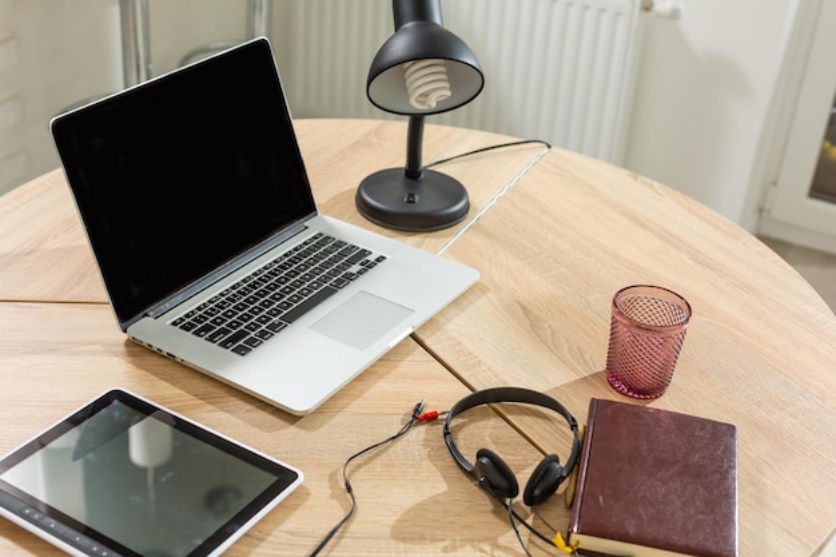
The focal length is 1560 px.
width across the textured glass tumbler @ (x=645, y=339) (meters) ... 0.068
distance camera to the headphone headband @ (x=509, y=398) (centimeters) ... 142.6
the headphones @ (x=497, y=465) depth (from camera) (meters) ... 1.307
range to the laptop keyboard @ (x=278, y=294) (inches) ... 60.0
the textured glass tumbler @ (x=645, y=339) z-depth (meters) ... 1.426
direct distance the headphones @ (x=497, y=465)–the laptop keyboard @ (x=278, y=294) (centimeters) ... 32.9
